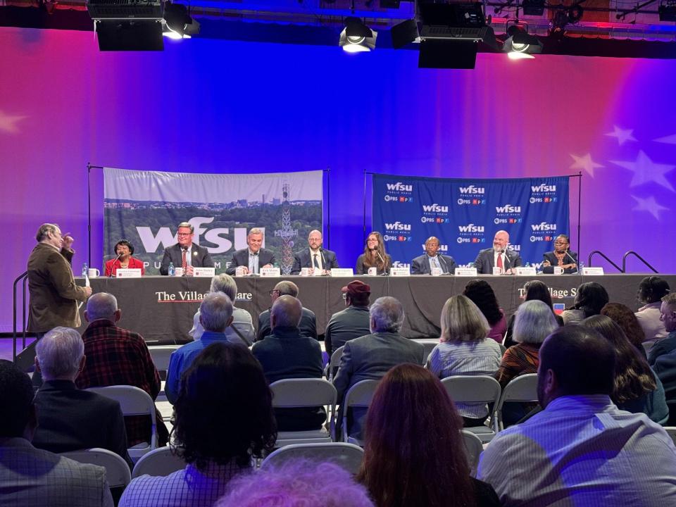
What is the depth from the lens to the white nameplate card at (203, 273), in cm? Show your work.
Edge pixels: (192, 272), (215, 272)
True span across the view ≈ 23.6 cm
Span in the image = 215 - 192 = 23 px
Focal length ≈ 640 px
Distance from the camera = focal length * true span / span in the image = 640 * 23.6 / 23 = 656.7 cm
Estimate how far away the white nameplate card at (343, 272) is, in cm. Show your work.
Edge pixels: (329, 272), (353, 272)
True span across the view ≈ 25.9 cm
Span in the image = 353 - 329 = 24 px
Distance from the camera = focal length * true span / span in the image = 640 * 25.9 / 24 = 690.7 cm
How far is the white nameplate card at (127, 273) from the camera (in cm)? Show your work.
Edge pixels: (116, 273), (142, 273)
True span across the view ≈ 27.0 cm
Span in the image = 142 - 116 = 26 px
Distance from the camera = focal length * true span / span in the image = 640 * 27.0 / 26 = 664.6 cm
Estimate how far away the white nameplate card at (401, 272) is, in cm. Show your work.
Edge pixels: (390, 271), (410, 271)
True span across the view ≈ 22.8 cm
Span in the image = 410 - 390 = 20 px
Distance from the camera = focal length * true span / span in the image = 640 * 22.8 / 20 = 729.6 cm
